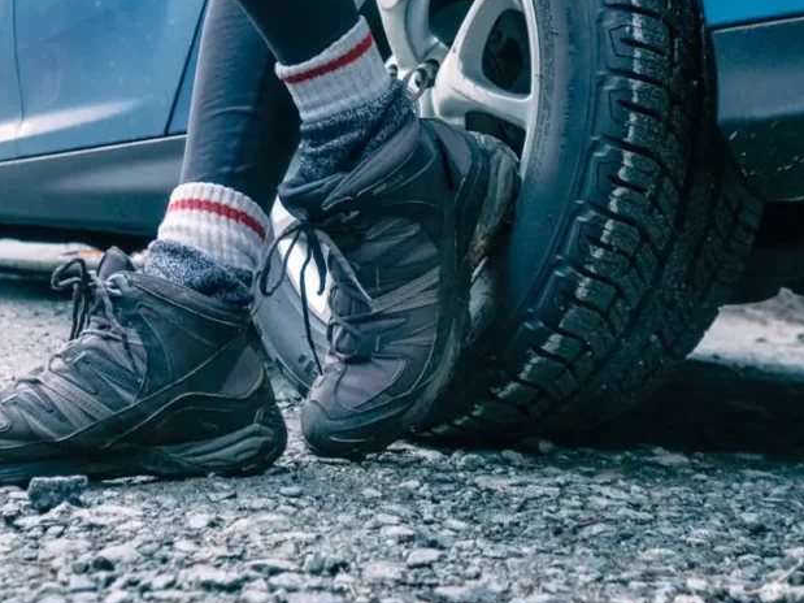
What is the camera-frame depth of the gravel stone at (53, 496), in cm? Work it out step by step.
Edge pixels: (26, 489), (87, 486)
Real size across the view ≈ 5.7 cm
Size in pixels = √((87 − 26)² + (489 − 486)²) = 61 px
Focal length ≈ 1150 px
Depth = focal length × real size ÷ size in pixels = 1150 × 5.7 ÷ 61 = 107.5 cm
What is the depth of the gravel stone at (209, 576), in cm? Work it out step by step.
Edge pixels: (181, 573), (243, 583)
Real size across the view ≈ 4.8 cm
Size in pixels = √((243 − 181)² + (583 − 573)²) = 63 px
Depth = focal length × real size ÷ size in pixels = 1150 × 4.8 ÷ 63 = 87.6 cm
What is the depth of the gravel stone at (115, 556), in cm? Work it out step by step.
Edge pixels: (96, 558), (140, 553)
Real size across the view ≈ 3.6 cm
Size in pixels = √((140 − 96)² + (558 − 553)²) = 44 px
Depth = focal length × real size ÷ size in pixels = 1150 × 3.6 ÷ 44 = 94.1 cm
